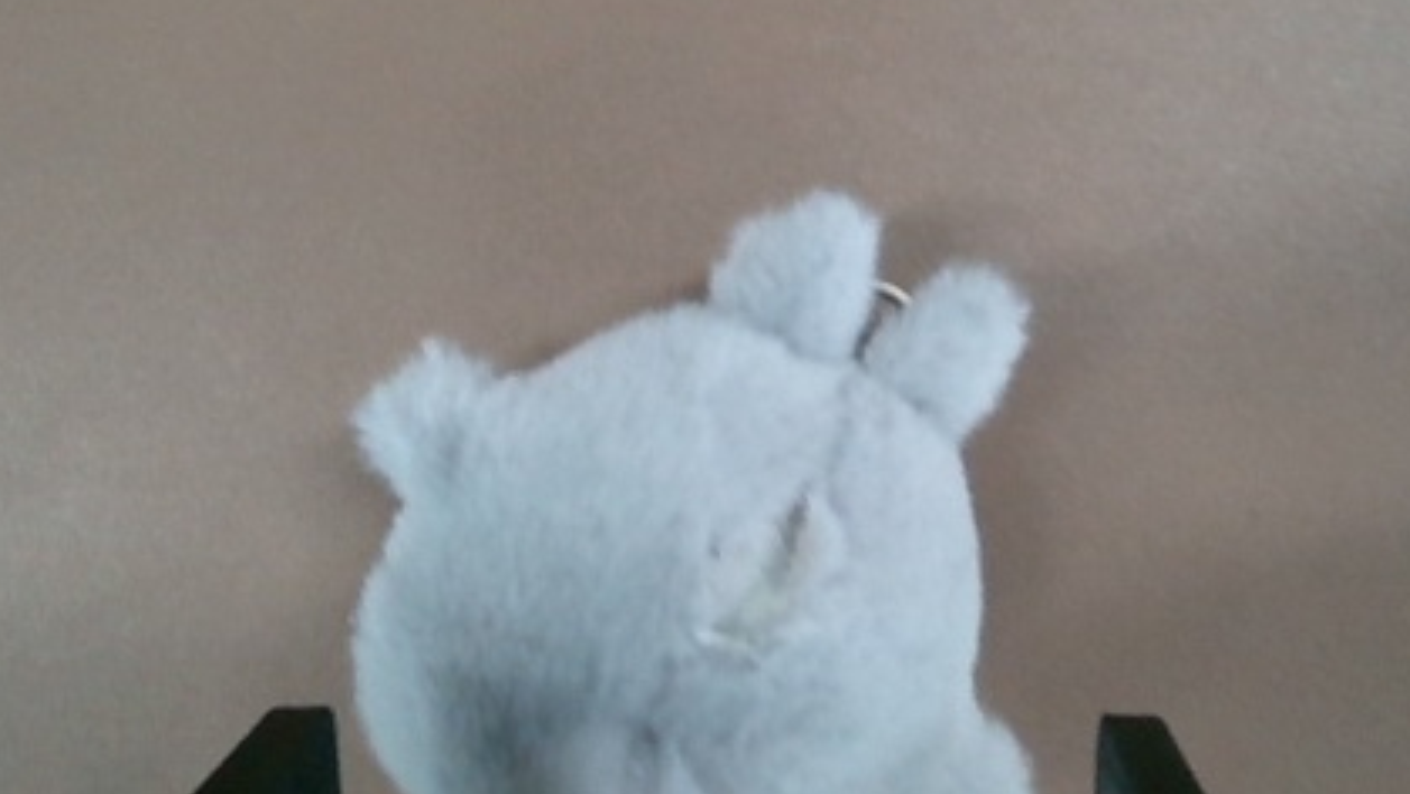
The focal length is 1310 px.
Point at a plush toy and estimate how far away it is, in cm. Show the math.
Location: (671, 617)
Edge pixels: (385, 767), (973, 543)
Size in the image = sqrt((973 - 385)^2 + (767 - 543)^2) = 629 px
Physical size: about 8.3 cm
Depth = focal length * physical size / size in the image = 1310 * 8.3 / 629 = 17.3 cm
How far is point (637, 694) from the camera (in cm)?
15.6
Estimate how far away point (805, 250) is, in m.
0.19
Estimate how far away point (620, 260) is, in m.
0.23
